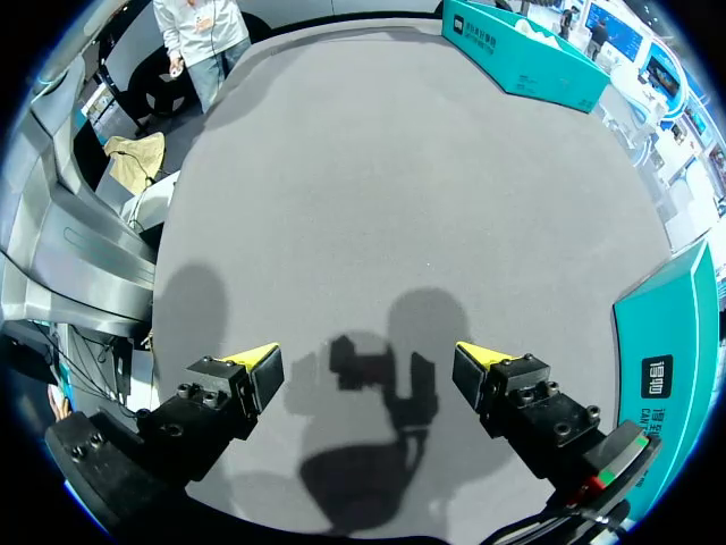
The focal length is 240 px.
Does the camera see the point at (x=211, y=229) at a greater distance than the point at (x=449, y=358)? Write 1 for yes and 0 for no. 1
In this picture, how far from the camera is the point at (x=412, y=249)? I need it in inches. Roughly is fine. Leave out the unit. 9
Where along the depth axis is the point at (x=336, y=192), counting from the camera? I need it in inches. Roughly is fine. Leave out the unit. 10
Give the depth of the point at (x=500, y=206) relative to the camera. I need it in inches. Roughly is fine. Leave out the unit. 10
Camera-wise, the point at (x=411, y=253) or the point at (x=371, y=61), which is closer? point at (x=411, y=253)
